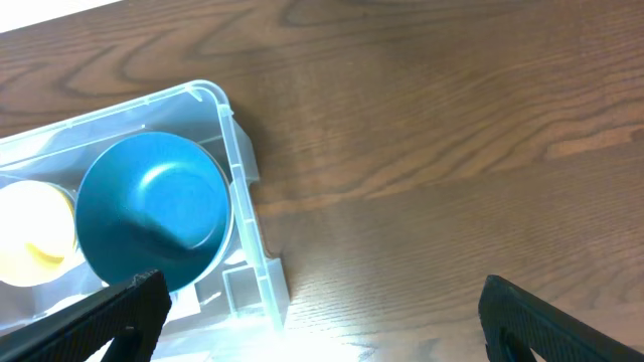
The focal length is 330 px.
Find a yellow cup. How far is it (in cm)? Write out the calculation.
Pixel: (38, 246)
Opposite edges: (38, 182), (38, 284)
Size in the image = 284 - 182 = 102 px
Physical size ≈ 11.7 cm
Distance from the camera = focal length · physical size / size in the image = 330 · 11.7 / 102 = 37.9 cm
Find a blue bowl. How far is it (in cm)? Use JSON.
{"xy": [155, 210], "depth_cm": 39.6}
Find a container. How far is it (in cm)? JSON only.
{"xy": [226, 316], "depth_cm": 41.3}
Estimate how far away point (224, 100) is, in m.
0.30
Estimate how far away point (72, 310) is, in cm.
7.2
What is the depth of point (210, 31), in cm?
44.8
